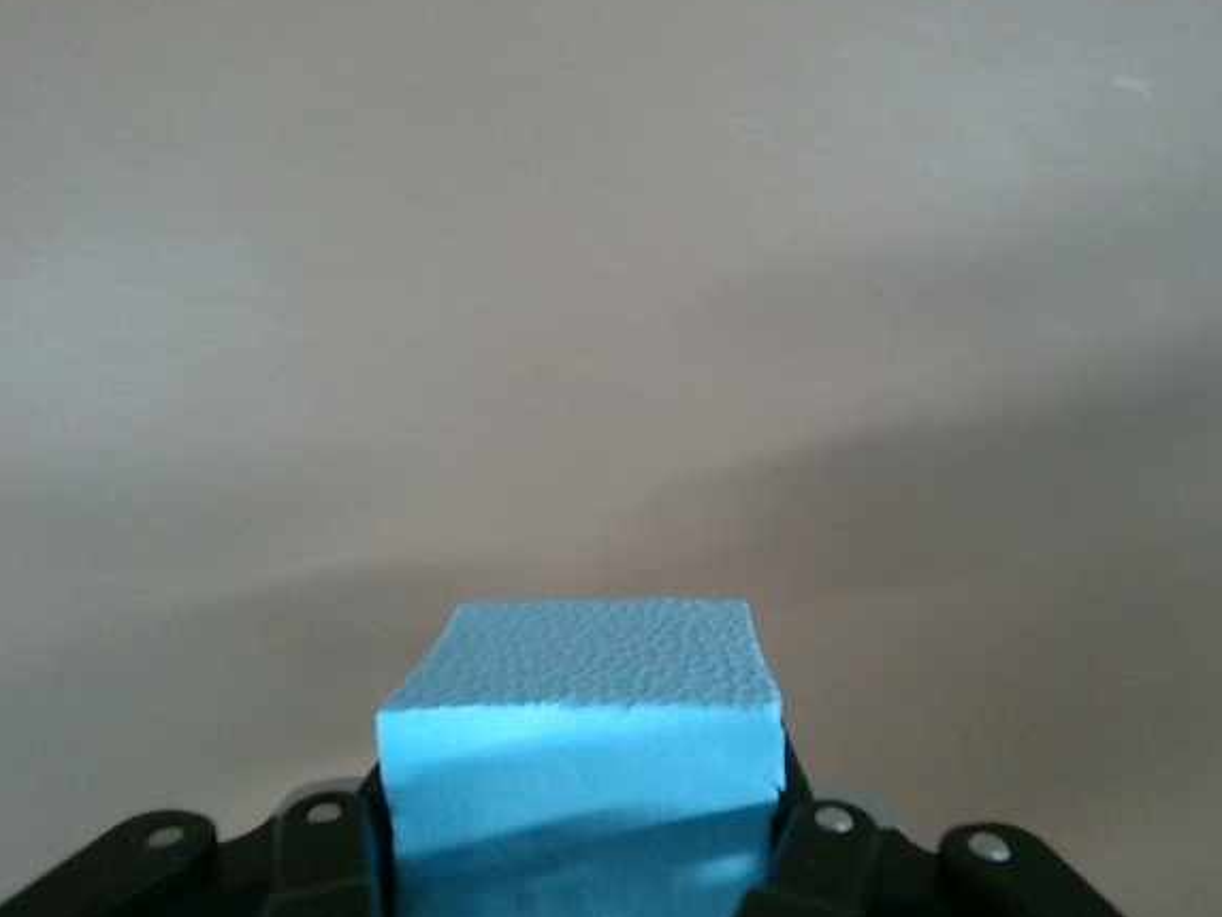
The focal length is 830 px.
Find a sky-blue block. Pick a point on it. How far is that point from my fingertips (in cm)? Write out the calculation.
Where the fingertips would meet: at (598, 771), depth ≈ 16.4 cm
Sky-blue block: at (585, 775), depth ≈ 12.1 cm
Forward = object depth - fingertip depth = 12.1 - 16.4 = -4.3 cm
Right of the fingertips ≈ 0.1 cm
Down from the fingertips ≈ -1.6 cm
Total distance = √(forward² + right² + down²) = √((-4.3)² + 0.1² + (-1.6)²) = 4.6 cm
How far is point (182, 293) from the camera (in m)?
0.291
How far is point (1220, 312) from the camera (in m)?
0.329
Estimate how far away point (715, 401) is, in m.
0.316
